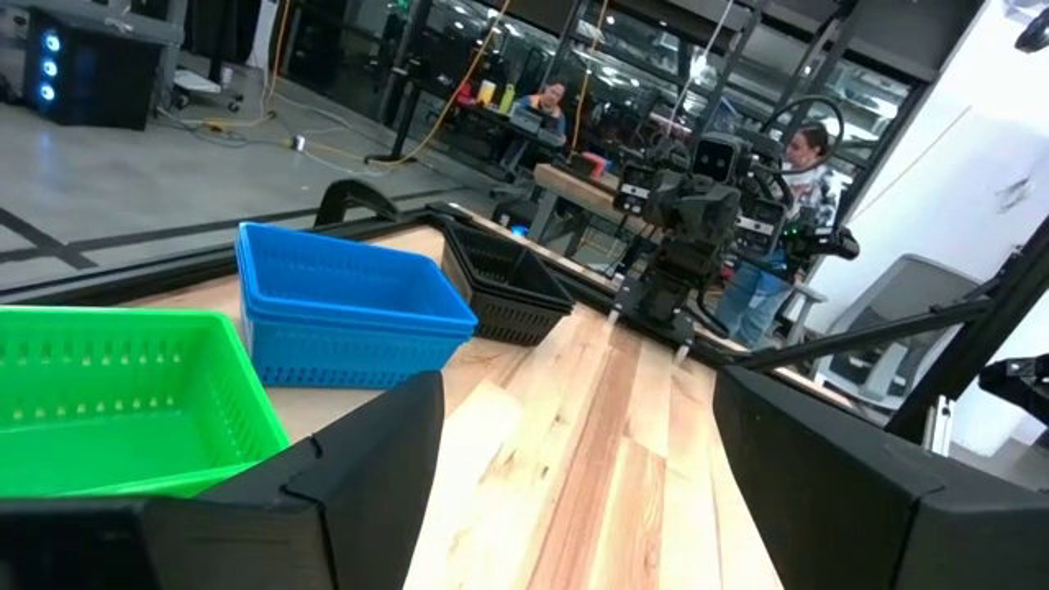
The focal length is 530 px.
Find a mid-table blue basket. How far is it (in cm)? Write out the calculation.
Position in the image: (358, 317)
Edge pixels: (243, 304), (469, 309)
Size in pixels = √((469 - 243)² + (309 - 304)²) = 226 px
True size ≈ 15.4 cm
Depth = focal length × true size / size in pixels = 530 × 15.4 / 226 = 36.1 cm
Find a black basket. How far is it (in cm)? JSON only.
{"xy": [518, 300], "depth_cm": 51.6}
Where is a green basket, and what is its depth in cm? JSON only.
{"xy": [140, 417], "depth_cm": 28.7}
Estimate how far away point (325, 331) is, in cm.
33.5
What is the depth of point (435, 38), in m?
4.457
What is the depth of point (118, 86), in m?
2.877
